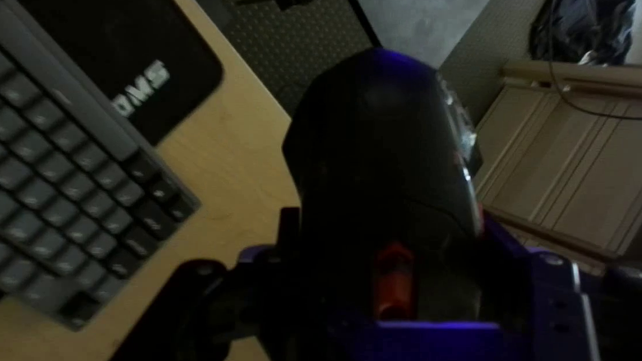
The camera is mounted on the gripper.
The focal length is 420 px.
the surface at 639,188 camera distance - 151.6 centimetres.
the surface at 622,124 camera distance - 167.5 centimetres.
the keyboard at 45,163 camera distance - 26.2 centimetres.
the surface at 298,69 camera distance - 135.1 centimetres.
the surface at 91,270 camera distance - 29.7 centimetres.
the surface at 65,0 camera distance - 26.1 centimetres.
